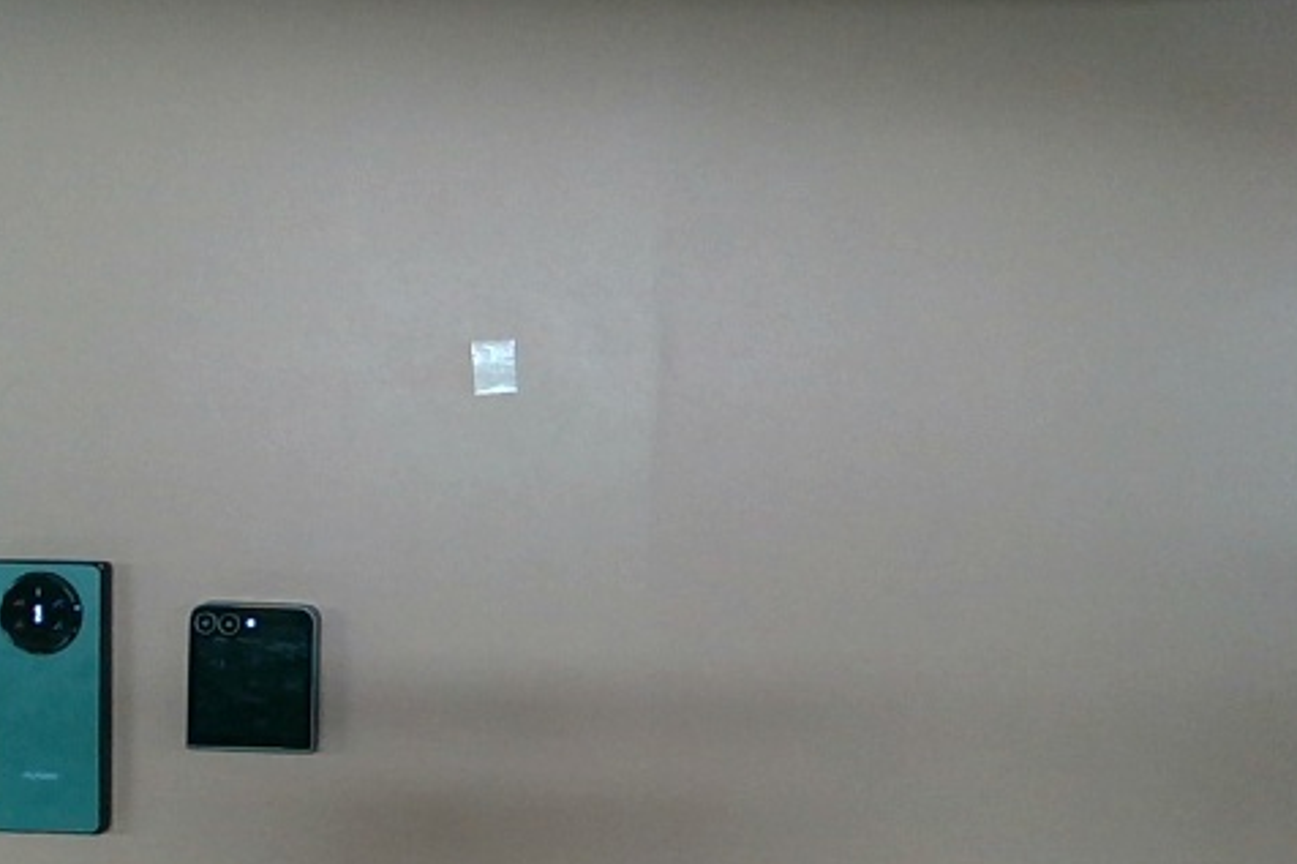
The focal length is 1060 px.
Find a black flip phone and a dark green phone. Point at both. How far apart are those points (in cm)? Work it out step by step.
Black flip phone: at (252, 652), depth ≈ 60.3 cm
Dark green phone: at (47, 606), depth ≈ 59.8 cm
Difference across the image ≈ 11.9 cm
Depth difference = 60.3 - 59.8 = 0.5 cm
Total distance = √(difference across the image² + depth difference²) = √(11.9² + 0.5²) = 11.9 cm
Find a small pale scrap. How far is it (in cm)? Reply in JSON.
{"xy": [494, 358], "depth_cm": 60.0}
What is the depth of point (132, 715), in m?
0.610
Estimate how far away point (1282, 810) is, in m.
0.608
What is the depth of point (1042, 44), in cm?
59.2
